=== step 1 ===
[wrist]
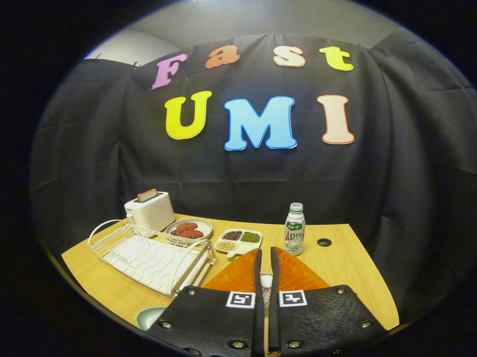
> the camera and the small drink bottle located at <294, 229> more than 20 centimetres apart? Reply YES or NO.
YES.
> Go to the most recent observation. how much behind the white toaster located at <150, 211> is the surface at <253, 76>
10.8 centimetres.
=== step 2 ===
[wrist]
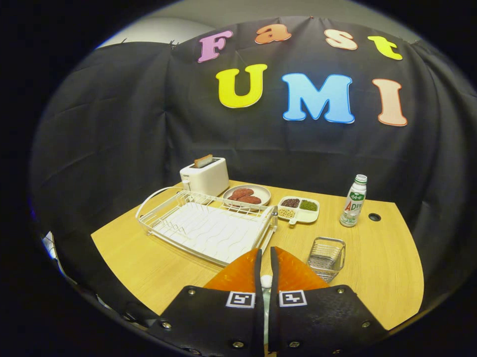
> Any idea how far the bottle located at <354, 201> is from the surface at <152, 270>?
63.4 centimetres.
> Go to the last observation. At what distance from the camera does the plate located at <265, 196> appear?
67.5 centimetres.
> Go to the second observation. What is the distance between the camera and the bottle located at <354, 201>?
39.7 centimetres.
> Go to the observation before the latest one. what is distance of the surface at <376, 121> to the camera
54.5 centimetres.
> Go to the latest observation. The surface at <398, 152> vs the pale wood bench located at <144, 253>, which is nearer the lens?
The pale wood bench located at <144, 253>.
